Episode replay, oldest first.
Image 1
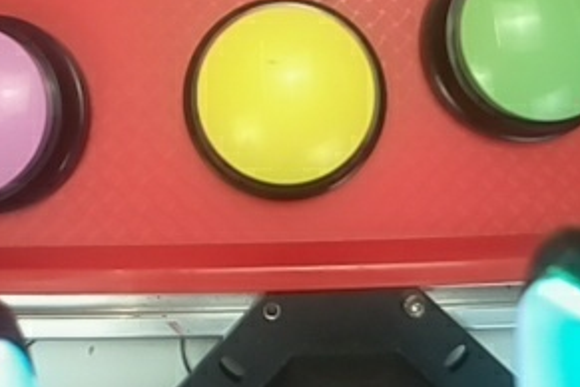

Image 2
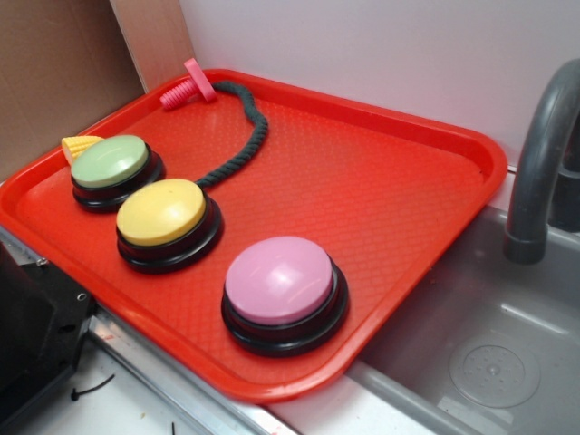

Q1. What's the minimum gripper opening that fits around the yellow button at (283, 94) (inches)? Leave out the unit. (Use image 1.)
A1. 3.0

